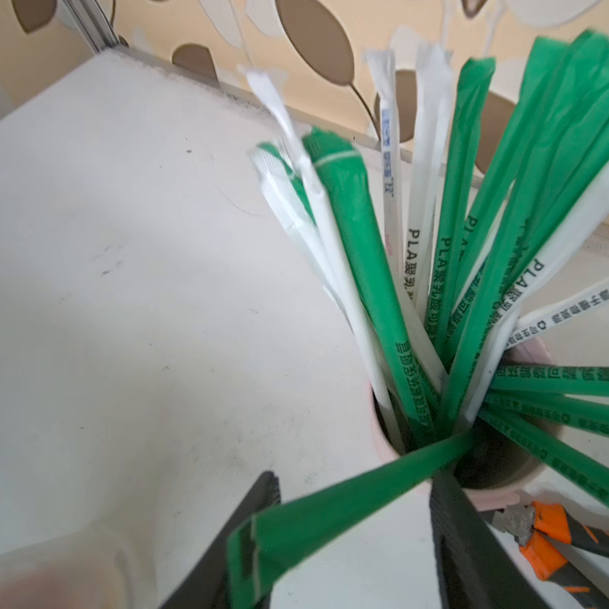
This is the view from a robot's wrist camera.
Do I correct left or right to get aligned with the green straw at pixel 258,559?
Left.
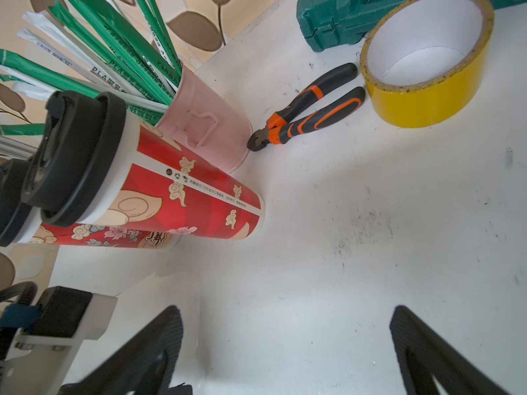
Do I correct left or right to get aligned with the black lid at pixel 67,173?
Left.
